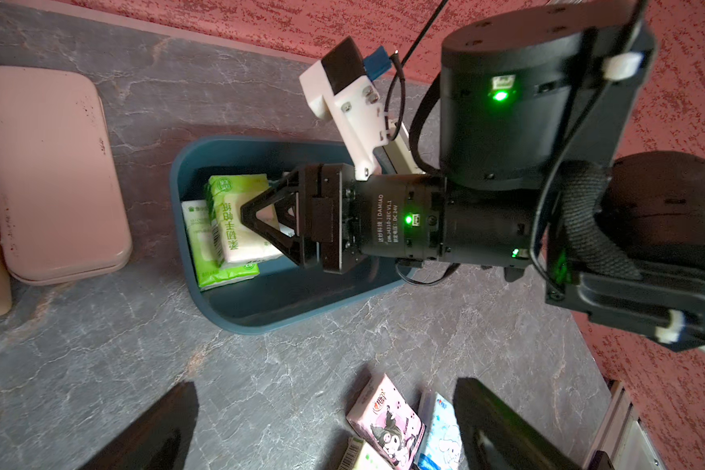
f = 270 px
> Where does the green packet at x=212, y=277 sit laterally compared with the fingertips in millimetres? Roughly is fine. Positive means right.
-96
> How far is the pink case at x=65, y=235 laterally from where the fingertips are in millimetres? Roughly is fine. Use signs: + is right.
-186
> depth of the green packet at x=212, y=277
Measure in millimetres. Roughly is fine.
230
> Robot self-check: advance 50 mm in gripper direction; still short of the pink case at x=65, y=235? Yes or no?
yes
